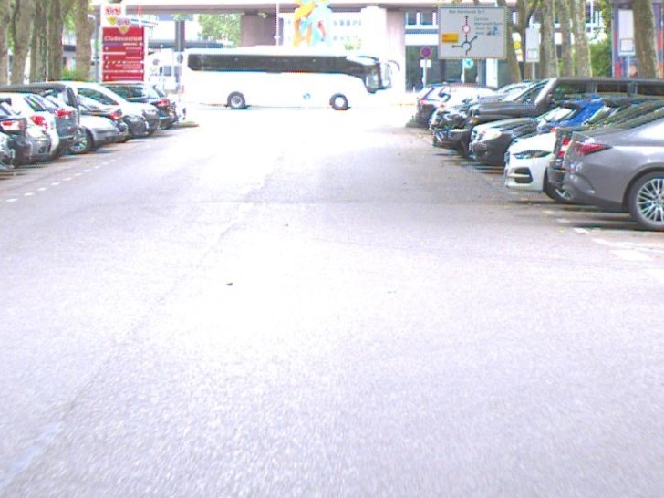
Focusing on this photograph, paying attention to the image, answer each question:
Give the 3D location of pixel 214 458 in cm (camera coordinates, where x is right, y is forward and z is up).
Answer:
(-48, 1283, -85)

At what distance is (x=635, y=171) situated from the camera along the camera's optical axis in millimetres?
33382

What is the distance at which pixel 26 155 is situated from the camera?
5157 centimetres

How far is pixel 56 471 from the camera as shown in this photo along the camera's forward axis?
1236 cm

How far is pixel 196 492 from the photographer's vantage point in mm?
11645

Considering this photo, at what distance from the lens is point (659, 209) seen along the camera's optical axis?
3330 cm

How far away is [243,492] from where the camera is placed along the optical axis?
1181cm

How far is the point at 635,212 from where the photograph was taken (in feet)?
110

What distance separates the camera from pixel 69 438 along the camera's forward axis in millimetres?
13437

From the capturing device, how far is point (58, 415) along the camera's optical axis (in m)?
14.5
